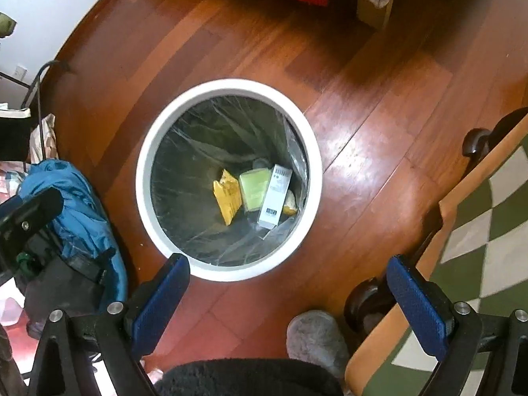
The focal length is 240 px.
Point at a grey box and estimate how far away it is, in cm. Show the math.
Pixel: (275, 201)
Opposite edges: (266, 228), (283, 167)
Apparent size = sqrt((283 - 266)**2 + (228 - 167)**2) = 63 px
Physical size ~ 11.2 cm
Distance = focal length * physical size / apparent size = 240 * 11.2 / 63 = 42.7 cm
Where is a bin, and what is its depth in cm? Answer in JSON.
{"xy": [147, 195], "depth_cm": 29.9}
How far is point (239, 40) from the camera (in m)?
0.612
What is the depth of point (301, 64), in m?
0.573
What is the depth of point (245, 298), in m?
0.534
